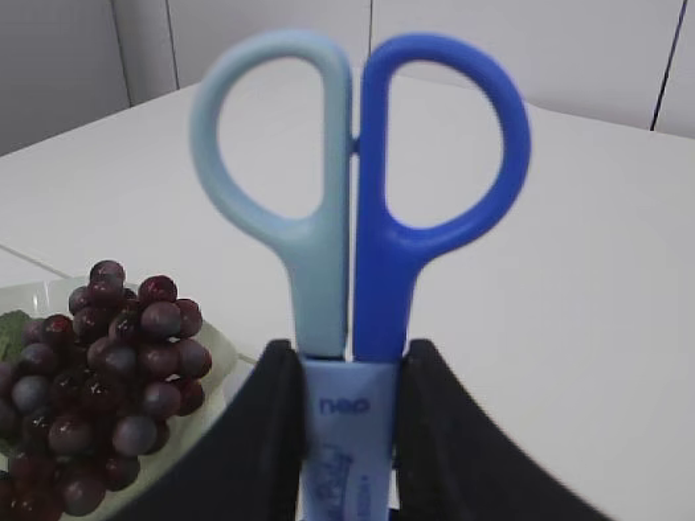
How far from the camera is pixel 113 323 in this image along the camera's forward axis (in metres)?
0.319

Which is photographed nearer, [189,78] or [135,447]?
[135,447]

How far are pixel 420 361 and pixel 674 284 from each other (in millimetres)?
465

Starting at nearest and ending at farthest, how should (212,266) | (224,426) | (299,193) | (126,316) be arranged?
(224,426)
(126,316)
(212,266)
(299,193)

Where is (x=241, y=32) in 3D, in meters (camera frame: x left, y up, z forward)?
(0.178, 0.384, 1.075)

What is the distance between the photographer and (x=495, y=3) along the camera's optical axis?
0.839 metres

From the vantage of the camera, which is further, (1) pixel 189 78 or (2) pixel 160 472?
(1) pixel 189 78

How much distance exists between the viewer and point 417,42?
93 mm

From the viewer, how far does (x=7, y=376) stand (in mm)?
330

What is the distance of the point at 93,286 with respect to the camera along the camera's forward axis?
34.7cm

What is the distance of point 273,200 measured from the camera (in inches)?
24.48

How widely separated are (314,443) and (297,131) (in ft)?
2.235

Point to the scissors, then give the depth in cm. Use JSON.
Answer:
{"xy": [356, 262], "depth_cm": 10.6}

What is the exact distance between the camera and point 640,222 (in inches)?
23.10

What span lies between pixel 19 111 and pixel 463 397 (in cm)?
117.4

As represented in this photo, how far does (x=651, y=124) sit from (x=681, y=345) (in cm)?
46.6

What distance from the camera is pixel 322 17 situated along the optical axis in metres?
0.982

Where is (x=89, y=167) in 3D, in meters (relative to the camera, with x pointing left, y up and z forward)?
(0.271, 0.098, 0.683)
